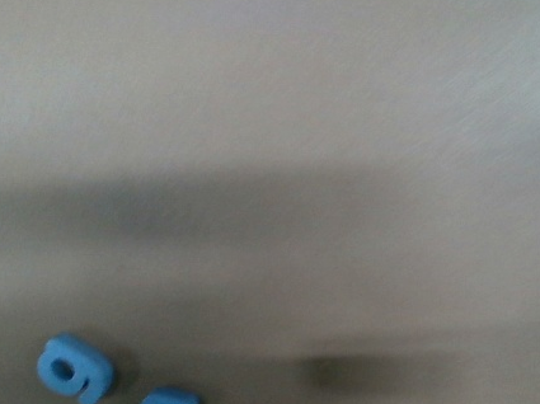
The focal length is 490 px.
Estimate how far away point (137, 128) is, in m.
0.206
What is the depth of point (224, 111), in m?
0.201
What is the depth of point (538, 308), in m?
0.203
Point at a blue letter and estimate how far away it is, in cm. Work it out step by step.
Pixel: (71, 366)
Edge pixels: (43, 352), (108, 387)
Apparent size = sqrt((108 - 43)^2 + (387 - 352)^2) = 74 px
Physical size: about 3.4 cm
Depth = focal length * physical size / apparent size = 490 * 3.4 / 74 = 22.5 cm
